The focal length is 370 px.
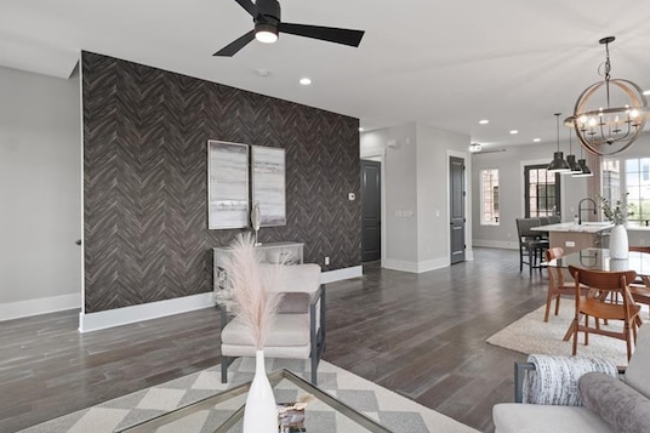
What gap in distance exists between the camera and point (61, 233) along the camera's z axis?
4.63 meters

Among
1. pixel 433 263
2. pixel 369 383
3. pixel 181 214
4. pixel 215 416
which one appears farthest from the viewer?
pixel 433 263

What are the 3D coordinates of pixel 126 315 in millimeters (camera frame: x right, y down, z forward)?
(-2223, 1111, 4071)

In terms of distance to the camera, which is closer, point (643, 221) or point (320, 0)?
point (320, 0)

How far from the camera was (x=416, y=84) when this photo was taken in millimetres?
4944

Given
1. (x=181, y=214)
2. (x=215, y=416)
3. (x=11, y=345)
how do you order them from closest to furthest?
1. (x=215, y=416)
2. (x=11, y=345)
3. (x=181, y=214)

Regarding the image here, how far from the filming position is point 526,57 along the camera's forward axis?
4.07 metres

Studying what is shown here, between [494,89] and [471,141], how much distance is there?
437 centimetres

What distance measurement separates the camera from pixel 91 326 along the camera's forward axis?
3839mm

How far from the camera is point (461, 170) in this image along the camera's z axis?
8450mm

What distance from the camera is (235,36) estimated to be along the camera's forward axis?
3469mm

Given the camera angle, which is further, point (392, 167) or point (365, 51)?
point (392, 167)

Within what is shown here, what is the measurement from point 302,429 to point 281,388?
100 cm

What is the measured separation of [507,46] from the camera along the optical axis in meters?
3.79

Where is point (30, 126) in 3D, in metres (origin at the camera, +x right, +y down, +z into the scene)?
(-3.61, -1.10, 4.38)

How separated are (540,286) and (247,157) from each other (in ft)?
16.1

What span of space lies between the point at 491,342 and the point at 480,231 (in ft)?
28.3

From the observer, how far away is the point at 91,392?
2.58m

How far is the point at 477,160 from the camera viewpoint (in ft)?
37.6

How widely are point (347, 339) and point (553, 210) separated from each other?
8.92 metres

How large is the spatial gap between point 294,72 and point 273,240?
2.38 m

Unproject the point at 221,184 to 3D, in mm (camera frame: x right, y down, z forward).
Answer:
(-1388, -425, 4843)

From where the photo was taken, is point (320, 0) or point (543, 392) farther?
point (320, 0)
